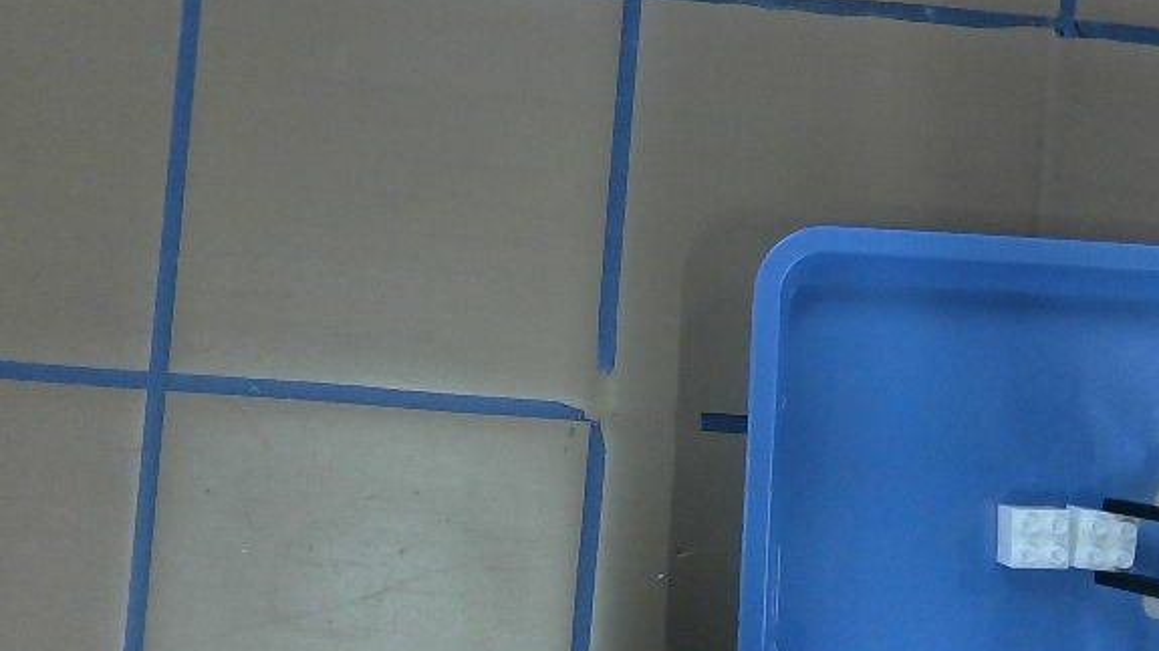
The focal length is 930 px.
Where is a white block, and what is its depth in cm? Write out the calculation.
Pixel: (1033, 531)
Edges: (998, 536), (1069, 536)
Size in pixels = 1069 - 998 = 71 px
Physical size ≈ 3.8 cm
Depth = focal length * physical size / size in pixels = 930 * 3.8 / 71 = 49.8 cm
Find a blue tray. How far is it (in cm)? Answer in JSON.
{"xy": [942, 377], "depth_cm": 52.9}
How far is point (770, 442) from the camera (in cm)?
49.3
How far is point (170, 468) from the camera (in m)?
0.515
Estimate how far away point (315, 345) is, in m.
0.520
